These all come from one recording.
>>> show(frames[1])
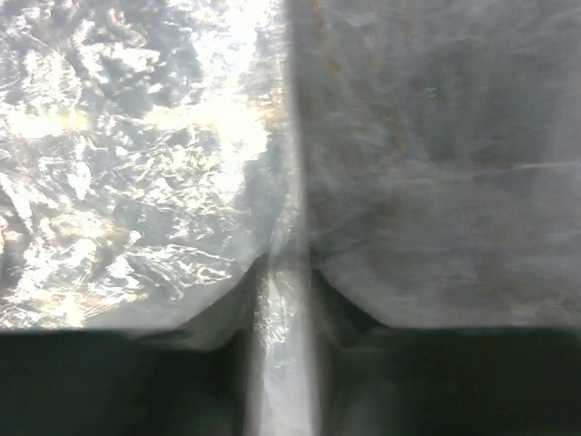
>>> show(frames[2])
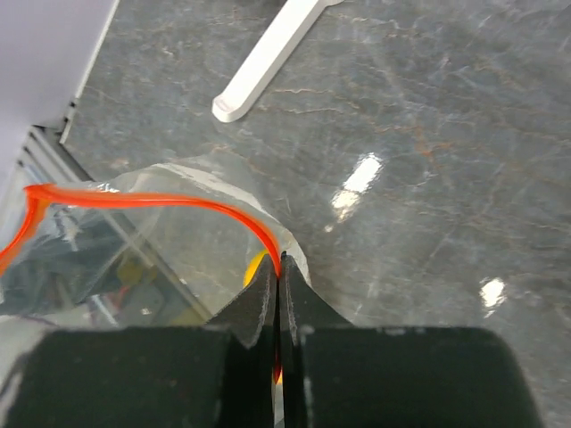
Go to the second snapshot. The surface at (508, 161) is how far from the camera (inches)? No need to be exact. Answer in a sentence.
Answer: I'd say 11 inches.
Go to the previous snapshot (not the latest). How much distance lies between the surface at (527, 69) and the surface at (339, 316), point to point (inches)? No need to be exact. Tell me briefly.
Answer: Looks like 4 inches.
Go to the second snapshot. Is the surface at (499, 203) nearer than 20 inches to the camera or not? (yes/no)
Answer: Yes
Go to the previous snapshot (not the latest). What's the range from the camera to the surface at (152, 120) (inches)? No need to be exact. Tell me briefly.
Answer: Close to 5 inches.
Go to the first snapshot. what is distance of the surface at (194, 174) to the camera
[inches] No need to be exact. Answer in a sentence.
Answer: I'd say 5 inches.
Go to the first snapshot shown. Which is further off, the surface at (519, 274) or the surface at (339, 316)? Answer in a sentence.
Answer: I'd go with the surface at (519, 274).
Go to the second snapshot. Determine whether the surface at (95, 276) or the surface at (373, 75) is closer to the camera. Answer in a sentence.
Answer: That's the surface at (373, 75).
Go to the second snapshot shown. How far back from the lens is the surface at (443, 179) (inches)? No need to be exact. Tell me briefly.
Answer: 12 inches.
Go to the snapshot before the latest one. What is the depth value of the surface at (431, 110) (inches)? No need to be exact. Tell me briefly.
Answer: Roughly 5 inches from the viewpoint.
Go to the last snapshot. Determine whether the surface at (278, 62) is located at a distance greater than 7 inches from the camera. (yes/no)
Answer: Yes
